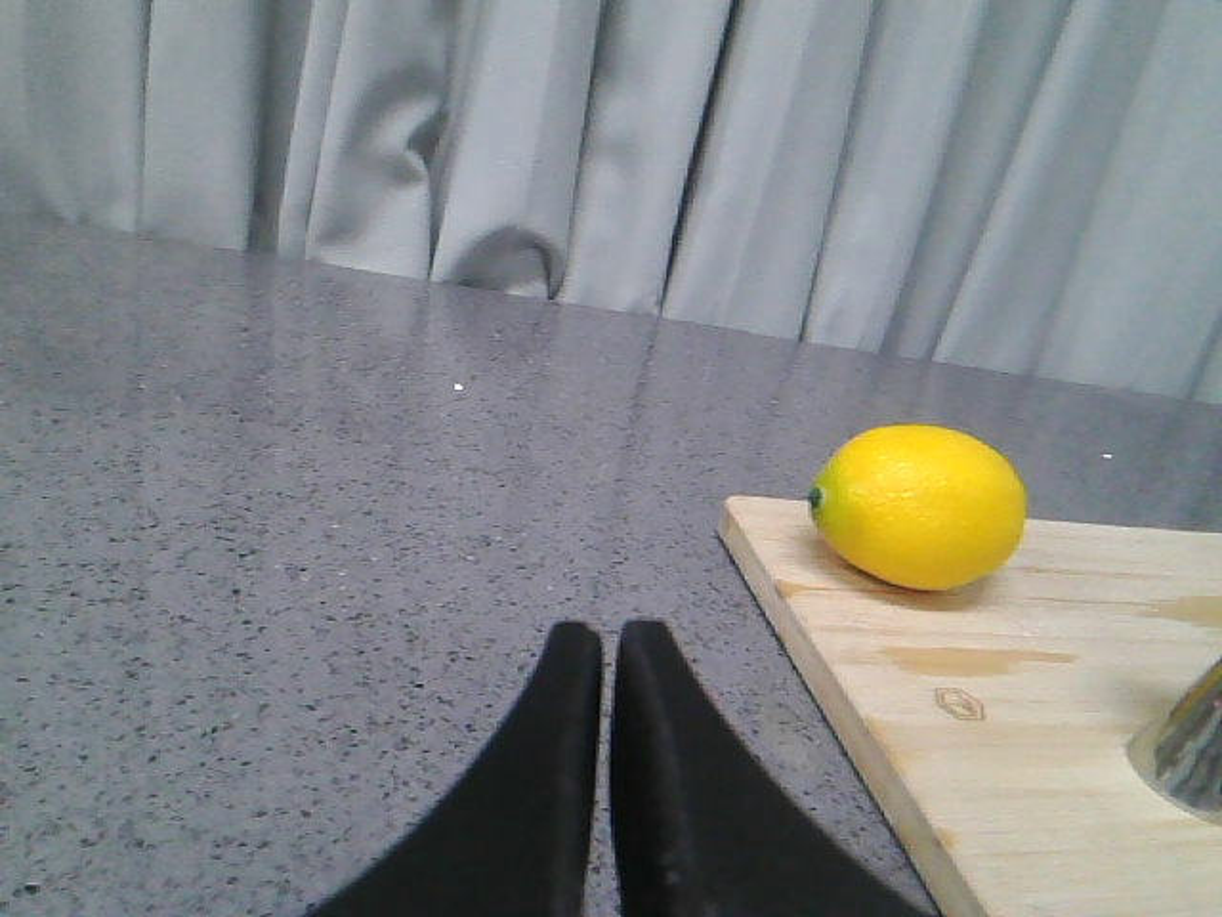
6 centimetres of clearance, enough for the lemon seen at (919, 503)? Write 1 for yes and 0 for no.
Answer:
0
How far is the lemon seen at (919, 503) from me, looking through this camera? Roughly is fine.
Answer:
35 centimetres
